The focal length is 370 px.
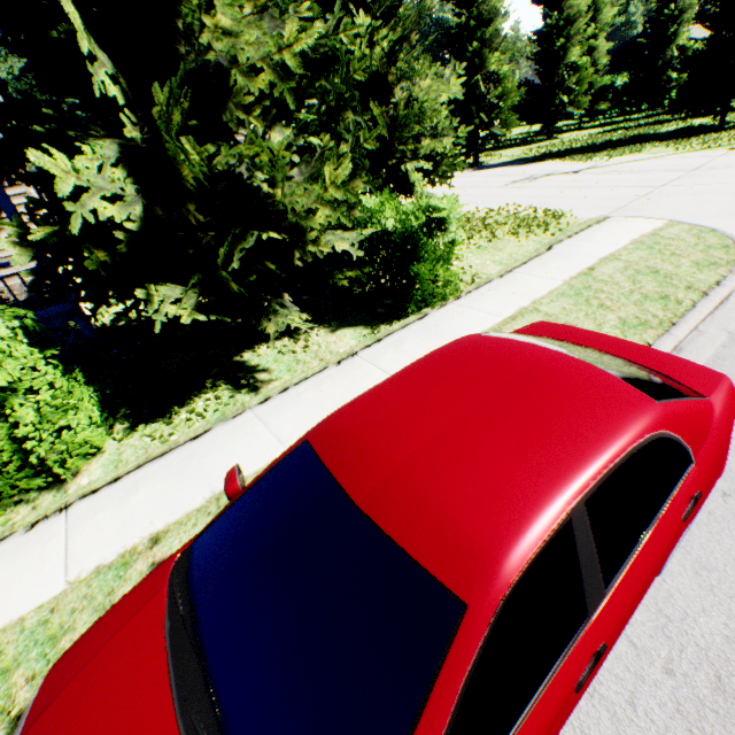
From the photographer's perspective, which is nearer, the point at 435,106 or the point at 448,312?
the point at 448,312

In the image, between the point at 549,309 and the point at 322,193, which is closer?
the point at 322,193

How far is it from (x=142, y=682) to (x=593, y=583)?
83.2 inches

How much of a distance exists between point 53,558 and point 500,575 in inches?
168

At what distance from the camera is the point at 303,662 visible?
149cm

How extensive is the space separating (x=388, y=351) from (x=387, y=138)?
252 inches

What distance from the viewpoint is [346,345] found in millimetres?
6336

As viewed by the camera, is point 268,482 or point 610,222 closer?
point 268,482

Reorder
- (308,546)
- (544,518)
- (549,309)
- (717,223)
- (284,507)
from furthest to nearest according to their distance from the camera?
(717,223) > (549,309) > (284,507) > (308,546) > (544,518)

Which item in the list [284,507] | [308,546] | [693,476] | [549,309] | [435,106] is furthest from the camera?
[435,106]

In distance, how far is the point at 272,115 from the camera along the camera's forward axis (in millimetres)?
5012

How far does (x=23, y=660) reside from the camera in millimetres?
2811

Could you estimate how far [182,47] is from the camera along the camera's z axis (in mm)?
4379

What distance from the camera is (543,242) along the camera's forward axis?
898 cm

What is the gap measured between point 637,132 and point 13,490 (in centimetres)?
3178

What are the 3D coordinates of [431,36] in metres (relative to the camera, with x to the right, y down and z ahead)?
(13.68, -71.11, 78.88)

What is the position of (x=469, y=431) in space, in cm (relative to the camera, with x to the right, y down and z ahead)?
(53, 33, 193)

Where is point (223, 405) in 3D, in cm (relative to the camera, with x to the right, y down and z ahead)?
(-212, 57, 541)

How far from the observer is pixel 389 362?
17.9 feet

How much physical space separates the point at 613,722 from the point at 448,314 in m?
5.27

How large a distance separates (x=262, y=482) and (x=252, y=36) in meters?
4.43

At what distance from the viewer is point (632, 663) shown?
7.56ft

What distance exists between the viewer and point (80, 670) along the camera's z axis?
6.12ft
